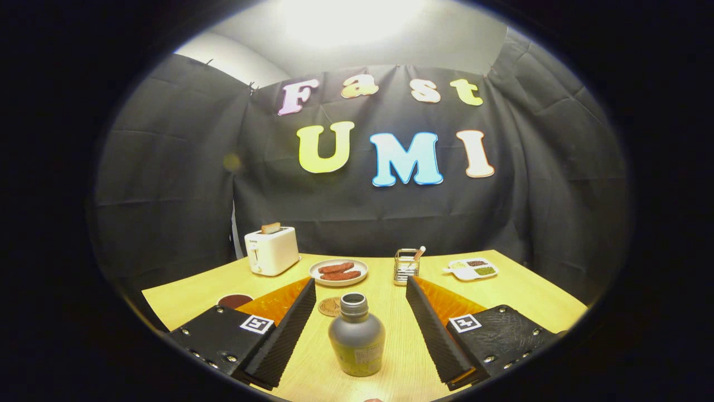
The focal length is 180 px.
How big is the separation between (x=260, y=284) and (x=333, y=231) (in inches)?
18.58

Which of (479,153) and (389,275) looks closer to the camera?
(389,275)

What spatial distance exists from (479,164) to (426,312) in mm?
876

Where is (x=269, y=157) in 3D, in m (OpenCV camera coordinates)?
(-0.553, -0.350, 0.964)

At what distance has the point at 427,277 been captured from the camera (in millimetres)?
485

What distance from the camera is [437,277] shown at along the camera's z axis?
18.67 inches

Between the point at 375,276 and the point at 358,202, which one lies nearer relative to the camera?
the point at 375,276

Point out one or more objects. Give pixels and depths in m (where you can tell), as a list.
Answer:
- dark cup [235,300]: 0.240 m
- round brown coaster [329,306]: 0.368 m
- small wire holder [406,266]
- grey bottle [357,335]
- white toaster [272,250]: 0.546 m
- divided white dish [473,268]: 0.465 m

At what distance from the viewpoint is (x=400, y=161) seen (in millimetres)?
803

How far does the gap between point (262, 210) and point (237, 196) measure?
10.23 inches

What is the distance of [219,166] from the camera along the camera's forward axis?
2.889 feet

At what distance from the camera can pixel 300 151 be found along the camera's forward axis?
36.17 inches

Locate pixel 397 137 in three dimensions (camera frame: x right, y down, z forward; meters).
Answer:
(0.179, -0.392, 0.811)

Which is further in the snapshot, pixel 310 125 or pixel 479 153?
pixel 310 125

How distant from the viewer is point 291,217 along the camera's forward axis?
929 mm

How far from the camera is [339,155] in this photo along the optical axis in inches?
34.28

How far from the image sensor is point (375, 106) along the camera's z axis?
83.7 centimetres

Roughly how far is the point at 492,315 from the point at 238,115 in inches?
64.10
